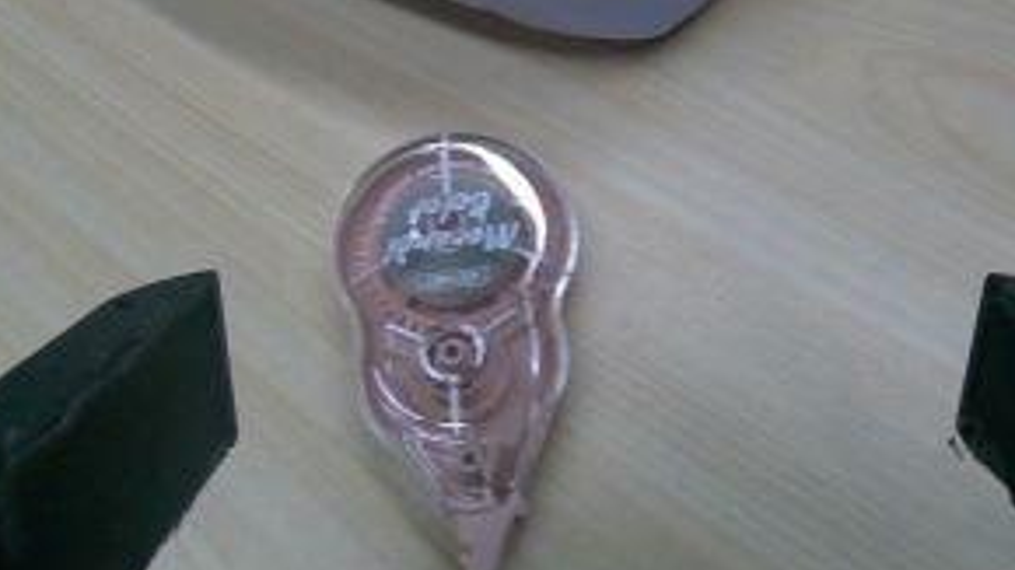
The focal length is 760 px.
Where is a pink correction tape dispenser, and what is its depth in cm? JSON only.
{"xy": [460, 236], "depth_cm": 16.0}
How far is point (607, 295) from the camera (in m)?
0.162
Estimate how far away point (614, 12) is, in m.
0.179
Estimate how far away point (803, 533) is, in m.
0.135
